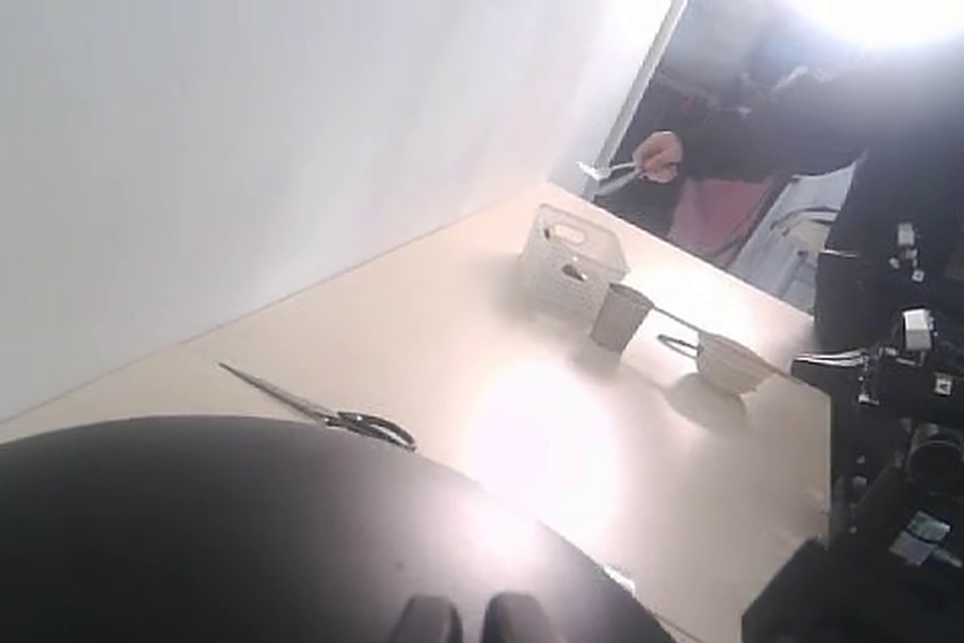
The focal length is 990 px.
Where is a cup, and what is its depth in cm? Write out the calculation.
Position in the image: (627, 308)
Edges: (606, 349), (635, 289)
Apparent span = √((635 − 606)² + (349 − 289)²) = 67 px
Actual span ≈ 8.2 cm
Depth = focal length × actual span ÷ apparent span = 990 × 8.2 ÷ 67 = 121.2 cm
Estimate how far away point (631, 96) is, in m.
1.881
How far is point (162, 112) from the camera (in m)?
0.643
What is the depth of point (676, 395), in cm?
122.2
